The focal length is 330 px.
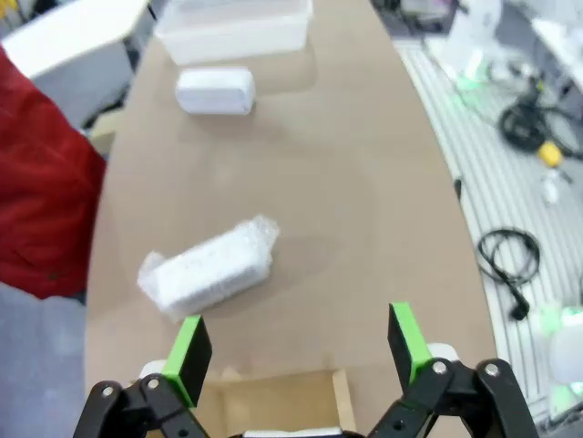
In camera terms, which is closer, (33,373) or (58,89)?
(33,373)

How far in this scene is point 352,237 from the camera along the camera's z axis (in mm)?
465

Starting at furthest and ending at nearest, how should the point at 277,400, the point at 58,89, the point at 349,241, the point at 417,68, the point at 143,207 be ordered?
the point at 58,89 > the point at 417,68 > the point at 143,207 > the point at 349,241 > the point at 277,400

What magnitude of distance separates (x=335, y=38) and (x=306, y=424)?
2.433ft

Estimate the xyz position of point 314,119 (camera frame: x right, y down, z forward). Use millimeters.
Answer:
(35, -186, 562)

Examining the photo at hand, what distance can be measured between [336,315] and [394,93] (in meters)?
0.43

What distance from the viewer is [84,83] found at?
6.719 feet

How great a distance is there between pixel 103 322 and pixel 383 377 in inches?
16.05

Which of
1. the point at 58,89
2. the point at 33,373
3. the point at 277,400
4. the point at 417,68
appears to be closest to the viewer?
the point at 277,400

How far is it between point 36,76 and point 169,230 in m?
0.88

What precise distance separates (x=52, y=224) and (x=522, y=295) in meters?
0.87

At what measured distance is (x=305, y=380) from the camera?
1.272 feet

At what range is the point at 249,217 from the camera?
48.7 centimetres

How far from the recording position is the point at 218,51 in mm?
622

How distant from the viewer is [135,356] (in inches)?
15.98

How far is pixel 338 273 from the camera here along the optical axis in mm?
445

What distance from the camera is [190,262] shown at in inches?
14.87

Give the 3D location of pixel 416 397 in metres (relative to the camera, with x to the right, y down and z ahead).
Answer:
(0.034, 0.048, 0.079)

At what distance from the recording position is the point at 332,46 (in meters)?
0.66

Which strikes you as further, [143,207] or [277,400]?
[143,207]

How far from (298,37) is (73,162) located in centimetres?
51.4

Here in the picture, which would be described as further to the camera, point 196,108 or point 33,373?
point 33,373

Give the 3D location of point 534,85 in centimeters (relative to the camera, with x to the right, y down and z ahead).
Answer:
(71.2, -41.4, 73.6)
